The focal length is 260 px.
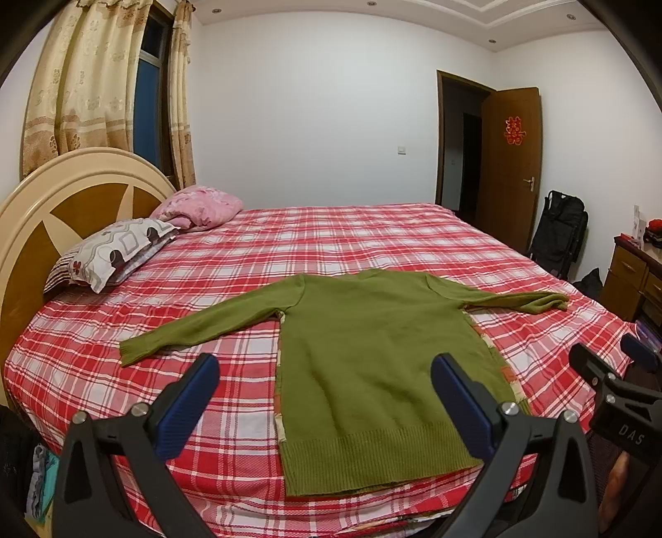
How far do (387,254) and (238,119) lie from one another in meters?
1.929

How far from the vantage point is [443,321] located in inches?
18.48

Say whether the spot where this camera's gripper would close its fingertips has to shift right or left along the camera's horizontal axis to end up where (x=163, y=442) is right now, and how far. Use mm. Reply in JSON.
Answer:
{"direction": "left", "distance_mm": 53}

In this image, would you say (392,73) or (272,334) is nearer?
(272,334)

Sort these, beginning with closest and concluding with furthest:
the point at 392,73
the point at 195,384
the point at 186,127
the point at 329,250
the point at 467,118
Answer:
the point at 195,384 < the point at 329,250 < the point at 186,127 < the point at 392,73 < the point at 467,118

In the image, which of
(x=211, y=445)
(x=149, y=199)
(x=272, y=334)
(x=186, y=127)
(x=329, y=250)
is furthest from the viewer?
(x=186, y=127)

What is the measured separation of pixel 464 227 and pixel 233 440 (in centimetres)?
131.1

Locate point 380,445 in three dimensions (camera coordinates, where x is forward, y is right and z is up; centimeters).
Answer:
(26.6, 7.2, -20.7)

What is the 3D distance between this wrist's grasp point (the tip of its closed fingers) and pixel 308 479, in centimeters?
22.4

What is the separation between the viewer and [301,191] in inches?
88.53

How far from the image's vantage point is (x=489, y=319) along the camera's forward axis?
473 millimetres

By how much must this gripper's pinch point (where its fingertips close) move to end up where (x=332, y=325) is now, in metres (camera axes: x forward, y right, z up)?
(0.352, 0.017, -0.050)

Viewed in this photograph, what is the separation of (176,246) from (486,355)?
1104 mm

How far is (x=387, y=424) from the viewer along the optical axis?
290 millimetres

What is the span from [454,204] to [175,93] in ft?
14.529

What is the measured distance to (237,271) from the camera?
0.715 metres

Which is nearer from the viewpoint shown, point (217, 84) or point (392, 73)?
point (217, 84)

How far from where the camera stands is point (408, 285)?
605mm

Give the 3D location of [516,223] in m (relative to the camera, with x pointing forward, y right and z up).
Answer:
(2.078, 2.069, 0.621)

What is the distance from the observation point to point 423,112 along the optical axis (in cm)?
202.6

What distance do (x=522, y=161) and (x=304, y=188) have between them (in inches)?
91.18

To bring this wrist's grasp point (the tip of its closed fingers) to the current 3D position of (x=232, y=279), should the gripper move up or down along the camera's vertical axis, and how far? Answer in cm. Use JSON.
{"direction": "up", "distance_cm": 4.1}

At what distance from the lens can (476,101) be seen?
2367 mm

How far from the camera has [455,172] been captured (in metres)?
3.737

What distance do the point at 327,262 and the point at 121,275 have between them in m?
0.703

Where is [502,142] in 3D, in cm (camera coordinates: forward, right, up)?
(200.4, 201.5, 157.3)

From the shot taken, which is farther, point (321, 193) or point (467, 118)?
point (467, 118)
